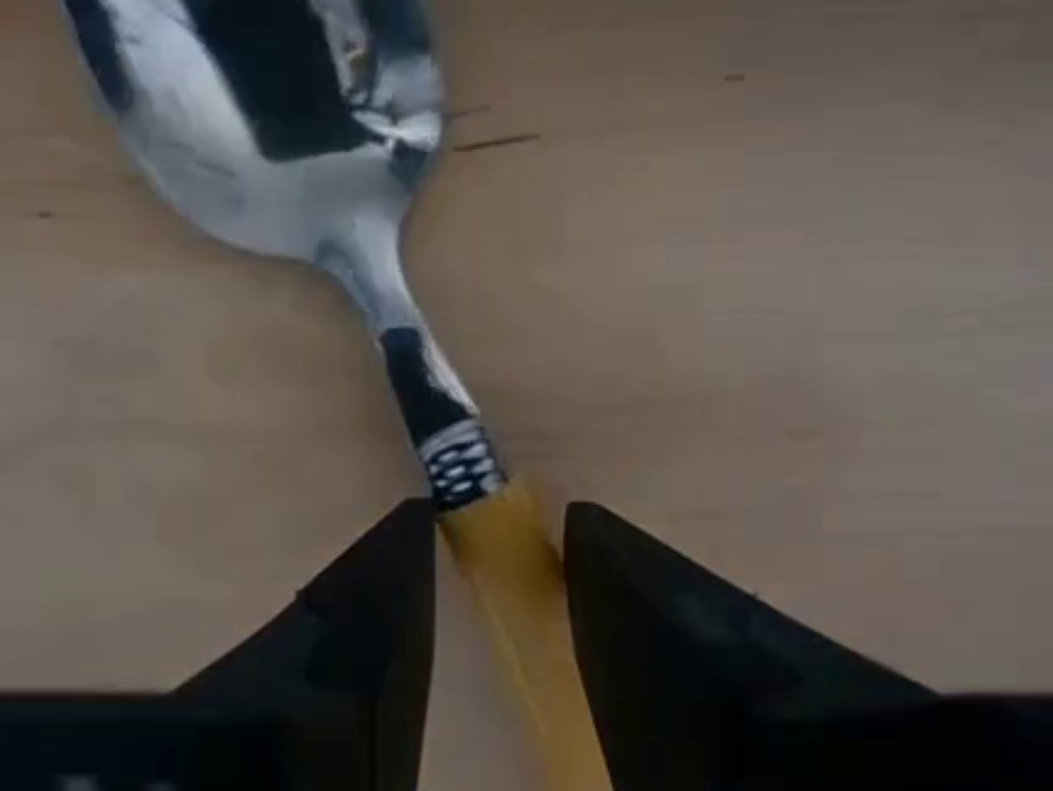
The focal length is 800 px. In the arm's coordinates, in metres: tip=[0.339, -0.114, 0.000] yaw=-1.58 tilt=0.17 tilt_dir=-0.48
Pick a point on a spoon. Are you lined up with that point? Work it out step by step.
Spoon: pixel (380, 324)
Spot straight below the gripper: (509, 539)
Error right in the picture ≈ -0.017 m
Error up in the picture ≈ 0.030 m
Picture right, in the arm's axes = (cos(yaw), sin(yaw)) = (cos(-1.58), sin(-1.58)) = (-0.009, -1.000)
Picture up, in the arm's axes = (-sin(yaw), cos(yaw)) = (1.000, -0.009)
Move = error right × picture right + error up × picture up = -0.017 × (-0.009, -1.000) + 0.030 × (1.000, -0.009) = (0.030, 0.017) m
Goal = tip + move = (0.339, -0.114) + (0.030, 0.017) = (0.369, -0.097) m
Distance to move = √(0.030² + 0.017²) = 0.034 m
Lined up (within 0.02 m)? 0.034 ≥ 0.02, so no
